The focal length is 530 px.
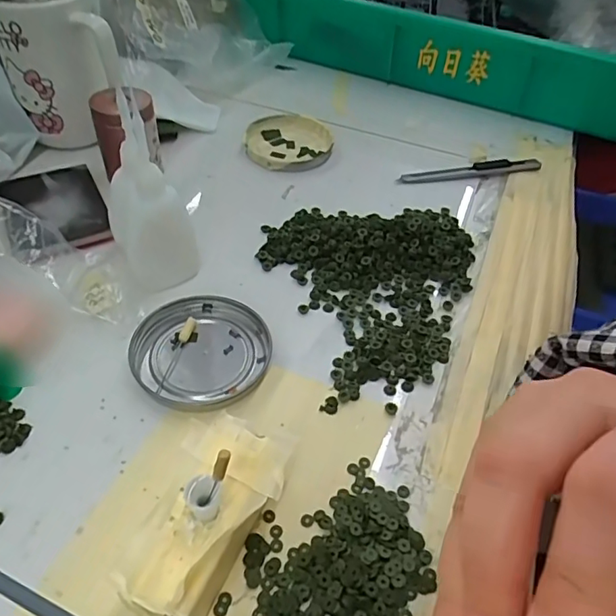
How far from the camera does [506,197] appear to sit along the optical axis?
435 millimetres

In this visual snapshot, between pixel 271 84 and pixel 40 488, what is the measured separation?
463 millimetres

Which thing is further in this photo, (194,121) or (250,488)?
(194,121)

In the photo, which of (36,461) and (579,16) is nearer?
(36,461)

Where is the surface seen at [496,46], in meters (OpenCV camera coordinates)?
(0.175, -0.244, 0.490)

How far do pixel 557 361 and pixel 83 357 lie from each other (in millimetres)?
250

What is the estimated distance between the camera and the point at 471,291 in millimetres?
357

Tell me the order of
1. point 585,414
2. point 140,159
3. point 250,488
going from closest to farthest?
point 585,414 → point 250,488 → point 140,159

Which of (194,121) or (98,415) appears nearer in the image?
(98,415)

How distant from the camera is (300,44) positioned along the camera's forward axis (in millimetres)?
588

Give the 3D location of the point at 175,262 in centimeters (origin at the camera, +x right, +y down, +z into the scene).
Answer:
(-8.7, -3.0, 34.7)

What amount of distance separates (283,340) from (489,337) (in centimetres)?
12.8

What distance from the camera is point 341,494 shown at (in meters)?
0.259

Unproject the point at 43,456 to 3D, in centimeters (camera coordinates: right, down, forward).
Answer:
(-13.3, 7.5, 26.4)

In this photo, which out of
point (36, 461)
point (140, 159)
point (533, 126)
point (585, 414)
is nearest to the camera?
point (585, 414)

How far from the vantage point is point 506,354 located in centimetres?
32.0

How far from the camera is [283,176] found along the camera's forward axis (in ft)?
1.470

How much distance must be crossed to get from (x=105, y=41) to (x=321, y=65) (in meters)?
0.278

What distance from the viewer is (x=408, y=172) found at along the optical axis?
0.457 m

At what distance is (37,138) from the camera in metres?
0.435

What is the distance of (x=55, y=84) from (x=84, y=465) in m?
0.304

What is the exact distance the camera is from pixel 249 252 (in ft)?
1.244

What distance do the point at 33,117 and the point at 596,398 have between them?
1.467ft
